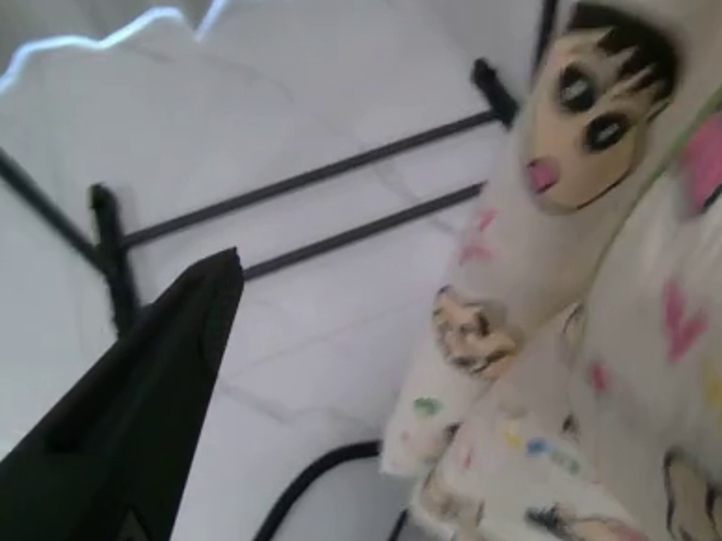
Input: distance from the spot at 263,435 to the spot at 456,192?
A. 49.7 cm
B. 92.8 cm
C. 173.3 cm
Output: A
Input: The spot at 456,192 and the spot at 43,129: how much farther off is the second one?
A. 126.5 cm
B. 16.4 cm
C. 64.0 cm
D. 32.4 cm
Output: B
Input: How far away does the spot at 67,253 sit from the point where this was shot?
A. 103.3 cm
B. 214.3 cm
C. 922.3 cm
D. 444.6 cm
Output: A
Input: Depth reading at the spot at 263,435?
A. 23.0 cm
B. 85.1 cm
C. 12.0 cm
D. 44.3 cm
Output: B
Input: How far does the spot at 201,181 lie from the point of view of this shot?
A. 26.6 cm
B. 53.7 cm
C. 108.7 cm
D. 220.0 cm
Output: C
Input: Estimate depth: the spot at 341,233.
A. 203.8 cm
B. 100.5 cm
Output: B
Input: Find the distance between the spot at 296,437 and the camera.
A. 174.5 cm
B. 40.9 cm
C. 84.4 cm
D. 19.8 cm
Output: C
